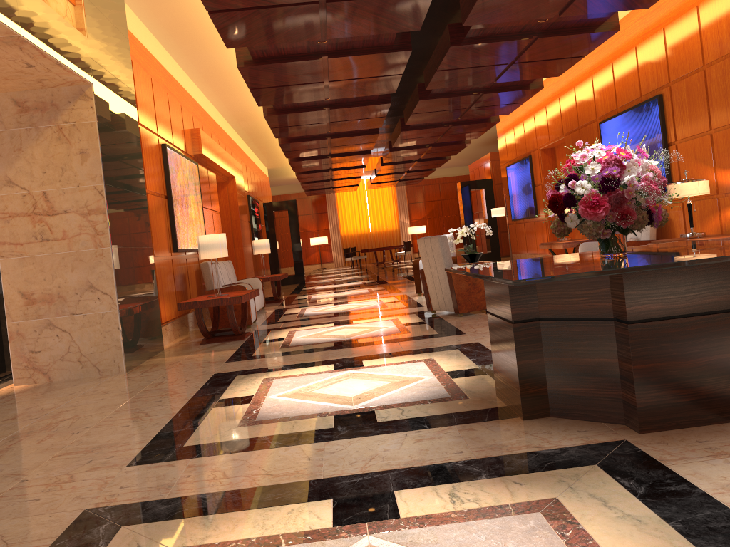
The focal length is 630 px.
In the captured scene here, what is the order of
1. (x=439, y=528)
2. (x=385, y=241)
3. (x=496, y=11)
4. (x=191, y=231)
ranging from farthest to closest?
1. (x=385, y=241)
2. (x=191, y=231)
3. (x=496, y=11)
4. (x=439, y=528)

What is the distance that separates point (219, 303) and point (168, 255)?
150 centimetres

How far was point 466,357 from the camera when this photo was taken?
487 centimetres

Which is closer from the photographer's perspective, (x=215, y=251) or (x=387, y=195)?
(x=215, y=251)

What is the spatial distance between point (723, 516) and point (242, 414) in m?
2.68

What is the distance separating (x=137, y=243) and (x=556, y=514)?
5.64m

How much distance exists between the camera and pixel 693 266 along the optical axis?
9.09ft

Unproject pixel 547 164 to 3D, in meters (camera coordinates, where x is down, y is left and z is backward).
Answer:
(-1.87, -4.08, -14.16)

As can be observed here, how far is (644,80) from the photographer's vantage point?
925 cm

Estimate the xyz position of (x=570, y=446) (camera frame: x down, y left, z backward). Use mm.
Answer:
(850, -883, -2711)

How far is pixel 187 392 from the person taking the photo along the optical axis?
4.73 metres

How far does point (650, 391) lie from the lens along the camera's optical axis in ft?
9.06

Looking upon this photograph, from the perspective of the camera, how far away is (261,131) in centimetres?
1647

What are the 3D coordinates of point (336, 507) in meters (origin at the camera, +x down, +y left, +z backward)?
(0.96, 0.11, -2.34)

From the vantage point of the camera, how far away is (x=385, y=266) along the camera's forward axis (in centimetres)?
2509

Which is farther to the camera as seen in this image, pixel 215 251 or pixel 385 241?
pixel 385 241

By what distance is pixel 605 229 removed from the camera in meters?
3.27

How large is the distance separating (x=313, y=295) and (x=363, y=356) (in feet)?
25.7

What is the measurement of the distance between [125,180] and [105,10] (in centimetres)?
176

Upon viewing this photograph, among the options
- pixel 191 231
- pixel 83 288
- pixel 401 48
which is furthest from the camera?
pixel 191 231

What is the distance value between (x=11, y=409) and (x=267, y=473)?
305 cm

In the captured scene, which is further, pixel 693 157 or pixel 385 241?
pixel 385 241

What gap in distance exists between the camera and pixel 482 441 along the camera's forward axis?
2892 millimetres
